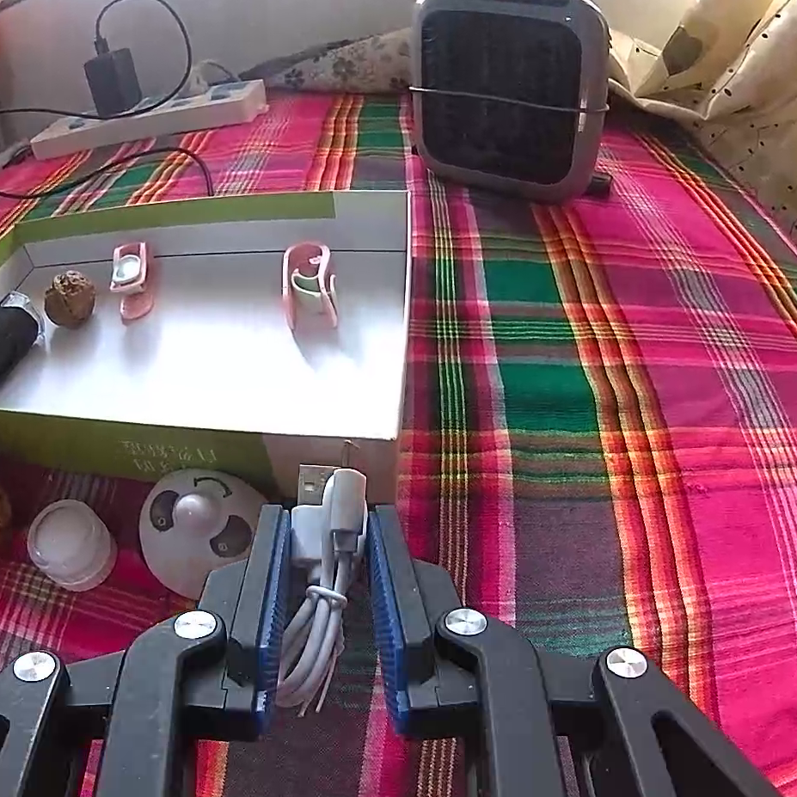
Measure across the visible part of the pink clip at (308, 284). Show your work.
Physical size ≈ 2.3 cm
Endpoints: (282, 287), (334, 283)
Apparent size = √((334 - 282)² + (287 - 283)²) = 52 px
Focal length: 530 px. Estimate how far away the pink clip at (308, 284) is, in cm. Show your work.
Distance = focal length · physical size / apparent size = 530 · 2.3 / 52 = 23.4 cm
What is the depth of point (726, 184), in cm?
31.6
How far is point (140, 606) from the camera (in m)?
0.150
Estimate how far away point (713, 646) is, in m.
0.115
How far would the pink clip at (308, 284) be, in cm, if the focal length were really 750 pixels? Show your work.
Distance = focal length · physical size / apparent size = 750 · 2.3 / 52 = 33.2 cm
